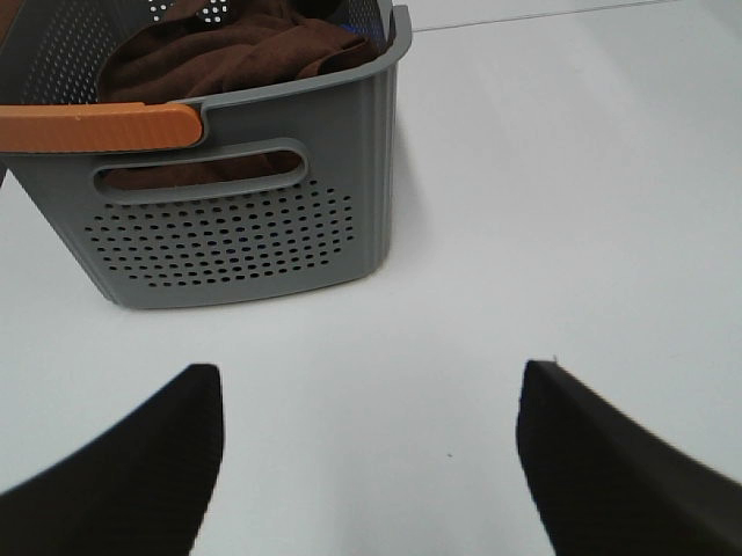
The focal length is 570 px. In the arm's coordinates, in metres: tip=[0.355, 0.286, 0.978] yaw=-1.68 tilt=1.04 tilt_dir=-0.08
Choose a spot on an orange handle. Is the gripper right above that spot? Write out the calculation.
Orange handle: at (99, 124)
Spot straight below the gripper: below the picture
Error right in the picture ≈ -0.138 m
Error up in the picture ≈ 0.181 m
Picture right, in the arm's axes = (cos(yaw), sin(yaw)) = (cos(-1.68), sin(-1.68)) = (-0.109, -0.994)
Picture up, in the arm's axes = (-sin(yaw), cos(yaw)) = (0.994, -0.109)
Move = error right × picture right + error up × picture up = -0.138 × (-0.109, -0.994) + 0.181 × (0.994, -0.109) = (0.195, 0.117) m
Goal = tip + move = (0.355, 0.286) + (0.195, 0.117) = (0.550, 0.403) m
Length of the move = √(0.195² + 0.117²) = 0.227 m
Lined up (within 0.02 m)? 0.227 ≥ 0.02, so no
